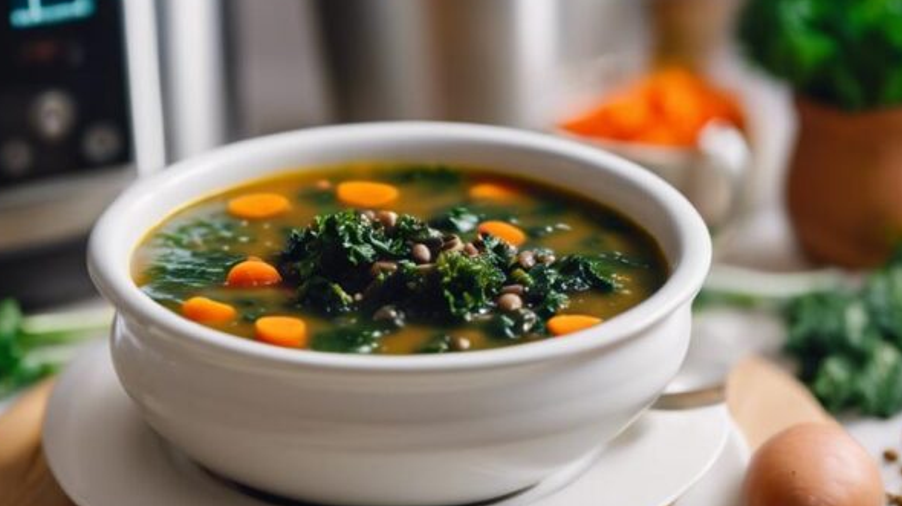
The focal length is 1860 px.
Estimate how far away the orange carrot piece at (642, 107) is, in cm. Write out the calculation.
Endpoints: (575, 115), (744, 130)
Real size ≈ 7.6 cm
Size in pixels = √((744 - 575)² + (130 - 115)²) = 170 px
Distance from the camera = focal length · real size / size in pixels = 1860 · 7.6 / 170 = 83.2 cm
